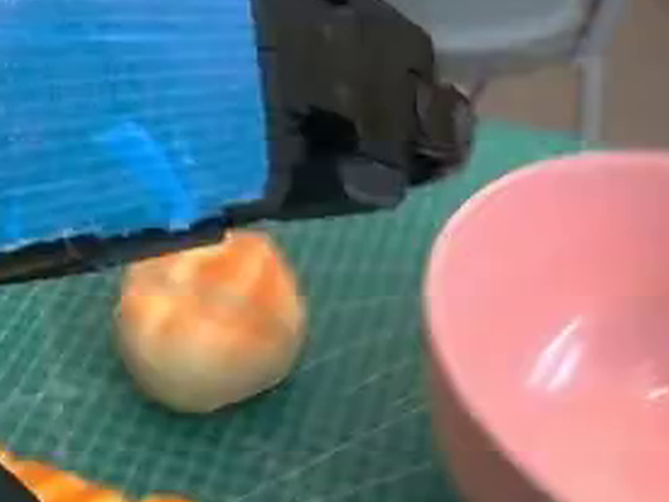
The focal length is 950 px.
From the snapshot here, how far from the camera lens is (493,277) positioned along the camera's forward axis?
359 millimetres

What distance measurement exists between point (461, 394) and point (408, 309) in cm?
17.1

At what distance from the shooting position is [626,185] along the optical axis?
378 mm

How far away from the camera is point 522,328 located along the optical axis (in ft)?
1.233

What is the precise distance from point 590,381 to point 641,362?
24mm

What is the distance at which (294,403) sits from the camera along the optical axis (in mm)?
383

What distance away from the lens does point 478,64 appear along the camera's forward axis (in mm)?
1218

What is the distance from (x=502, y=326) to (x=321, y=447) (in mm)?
84

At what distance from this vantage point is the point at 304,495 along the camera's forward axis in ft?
1.141

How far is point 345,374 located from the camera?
0.399 meters

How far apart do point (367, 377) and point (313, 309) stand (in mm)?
46

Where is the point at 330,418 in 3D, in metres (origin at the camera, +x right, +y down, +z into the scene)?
(-0.001, 0.068, 0.380)

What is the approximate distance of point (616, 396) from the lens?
15.23 inches

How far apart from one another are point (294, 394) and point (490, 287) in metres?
0.091

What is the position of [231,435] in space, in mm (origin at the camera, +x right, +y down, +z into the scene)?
(-40, 72, 366)

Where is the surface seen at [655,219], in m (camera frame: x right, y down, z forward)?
(0.125, -0.011, 0.385)

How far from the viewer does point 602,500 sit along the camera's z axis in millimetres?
351

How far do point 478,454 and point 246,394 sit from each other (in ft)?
0.422
